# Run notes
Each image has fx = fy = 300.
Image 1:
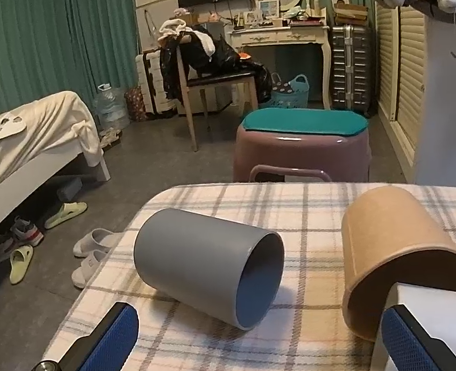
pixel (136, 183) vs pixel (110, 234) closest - Pixel (110, 234)
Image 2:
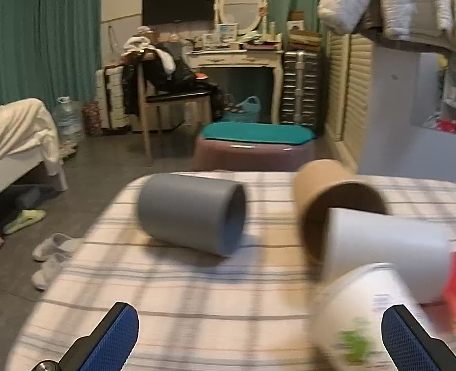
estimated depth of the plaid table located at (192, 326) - 0.2 meters
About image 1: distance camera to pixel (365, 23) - 1.8 meters
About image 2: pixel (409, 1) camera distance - 0.7 meters
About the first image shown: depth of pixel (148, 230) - 0.2 meters
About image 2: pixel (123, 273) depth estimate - 0.3 meters
